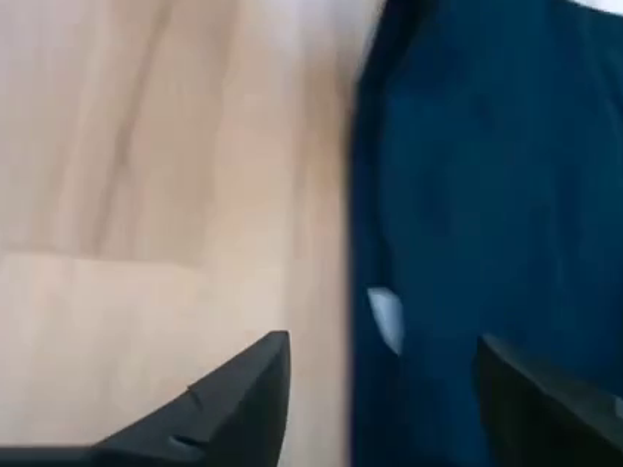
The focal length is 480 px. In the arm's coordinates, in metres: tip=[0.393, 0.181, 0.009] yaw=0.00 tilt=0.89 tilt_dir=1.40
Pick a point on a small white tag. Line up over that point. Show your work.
Small white tag: pixel (382, 318)
Going straight down, the gripper lands at: (371, 368)
Error right in the picture ≈ 0.003 m
Error up in the picture ≈ 0.014 m
Picture right, in the arm's axes = (cos(yaw), sin(yaw)) = (cos(0.00), sin(0.00)) = (1.000, 0.000)
Picture up, in the arm's axes = (-sin(yaw), cos(yaw)) = (0.000, 1.000)
Move = error right × picture right + error up × picture up = 0.003 × (1.000, 0.000) + 0.014 × (0.000, 1.000) = (0.003, 0.014) m
Goal = tip + move = (0.393, 0.181) + (0.003, 0.014) = (0.396, 0.195) m
Length of the move = √(0.003² + 0.014²) = 0.014 m
Already lined up (within 0.02 m)? 0.014 < 0.02, so yes
